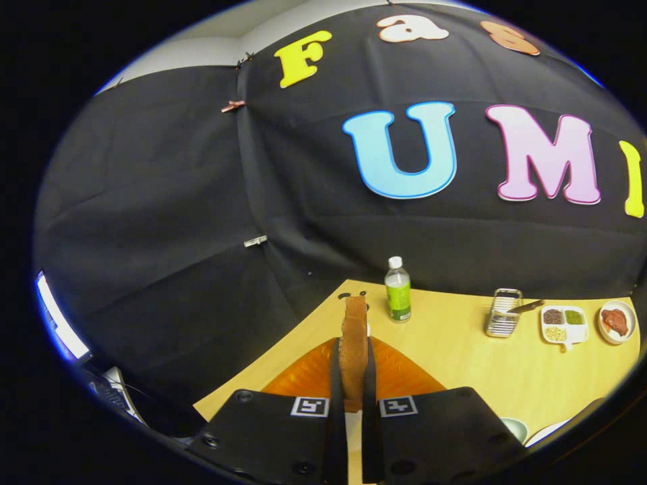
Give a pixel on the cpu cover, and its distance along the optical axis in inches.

I can't see the cpu cover here.

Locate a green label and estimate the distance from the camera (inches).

(399,294), 20.1 inches

